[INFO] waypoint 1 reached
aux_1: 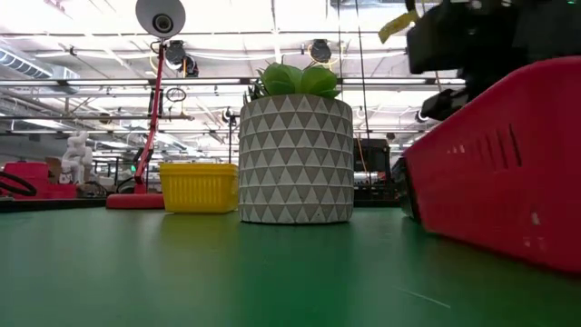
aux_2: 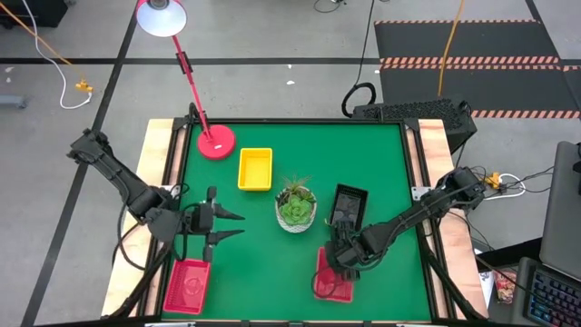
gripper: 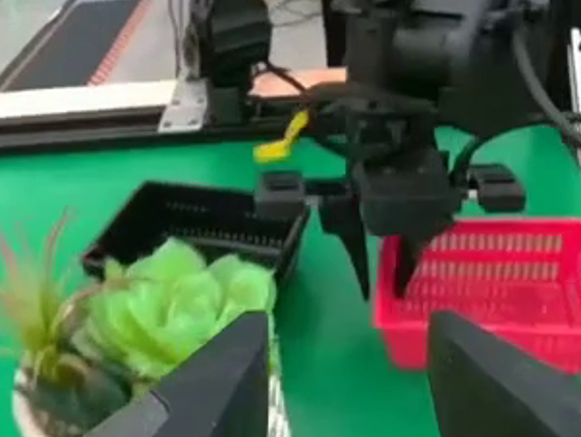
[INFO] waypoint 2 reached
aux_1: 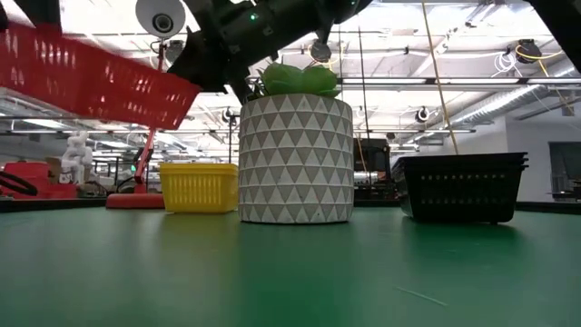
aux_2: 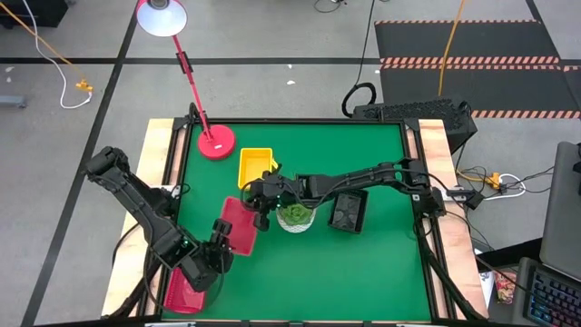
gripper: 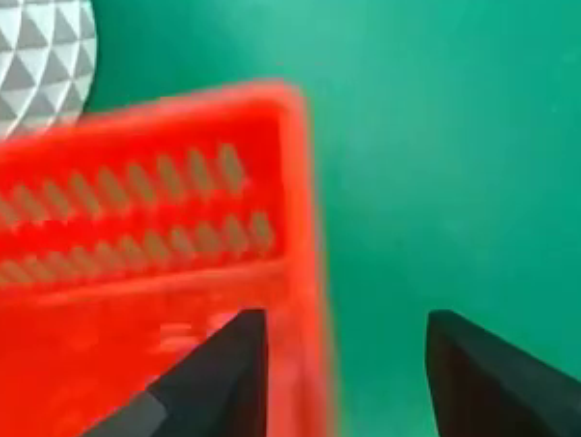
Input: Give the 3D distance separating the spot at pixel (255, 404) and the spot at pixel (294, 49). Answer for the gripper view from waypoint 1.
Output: My estimate is 2.863 metres.
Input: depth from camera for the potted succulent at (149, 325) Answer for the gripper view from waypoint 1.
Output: Roughly 0.287 metres from the viewpoint.
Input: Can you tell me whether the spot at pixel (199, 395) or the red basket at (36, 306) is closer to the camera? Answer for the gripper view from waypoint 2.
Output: The spot at pixel (199, 395) is nearer the lens.
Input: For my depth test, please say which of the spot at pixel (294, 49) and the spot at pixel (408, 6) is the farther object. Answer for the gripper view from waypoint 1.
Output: The spot at pixel (294, 49) is deeper.
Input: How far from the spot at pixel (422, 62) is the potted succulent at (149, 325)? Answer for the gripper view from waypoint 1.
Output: 0.187 metres
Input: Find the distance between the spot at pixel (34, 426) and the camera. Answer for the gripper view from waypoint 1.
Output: It's 0.289 metres away.
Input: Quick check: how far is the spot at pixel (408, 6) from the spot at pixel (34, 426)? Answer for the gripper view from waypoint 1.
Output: Around 0.277 metres, point to point.
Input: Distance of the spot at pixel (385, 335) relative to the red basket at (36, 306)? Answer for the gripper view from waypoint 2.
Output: Somewhere around 0.127 metres.
